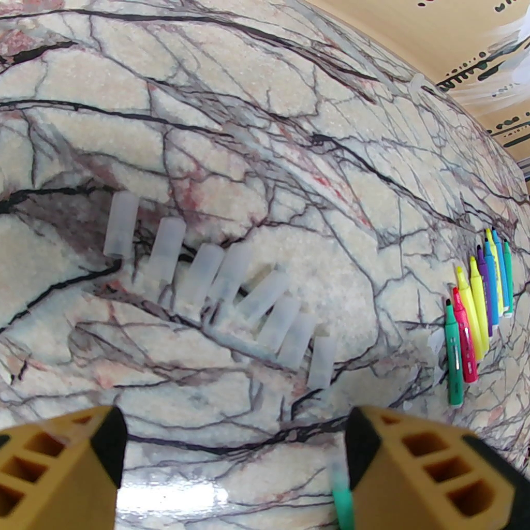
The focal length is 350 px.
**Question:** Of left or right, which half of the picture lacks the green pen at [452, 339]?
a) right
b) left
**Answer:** b

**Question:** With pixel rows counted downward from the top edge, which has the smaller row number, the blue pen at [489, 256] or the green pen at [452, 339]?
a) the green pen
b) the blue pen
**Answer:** b

